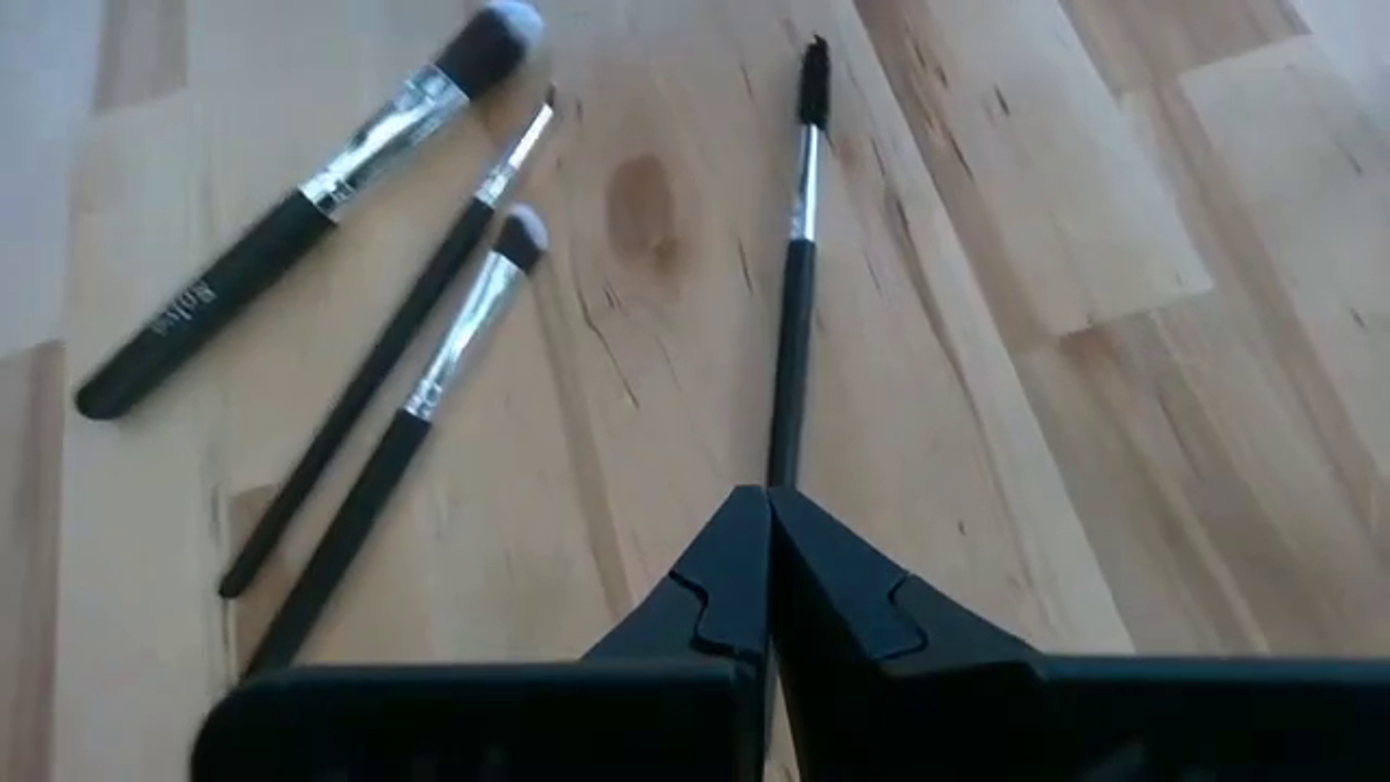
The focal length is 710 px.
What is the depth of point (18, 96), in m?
0.21
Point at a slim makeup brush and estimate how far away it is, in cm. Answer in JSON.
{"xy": [494, 44], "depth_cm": 17.6}
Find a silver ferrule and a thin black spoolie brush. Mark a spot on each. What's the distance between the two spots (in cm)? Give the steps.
Silver ferrule: at (431, 98), depth ≈ 17.6 cm
Thin black spoolie brush: at (813, 101), depth ≈ 16.7 cm
Difference in the image plane ≈ 9.4 cm
Depth difference = 17.6 − 16.7 = 0.9 cm
Total distance = √(difference in the image plane² + depth difference²) = √(9.4² + 0.9²) = 9.4 cm
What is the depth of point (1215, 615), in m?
0.13
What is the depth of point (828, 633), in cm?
7.2
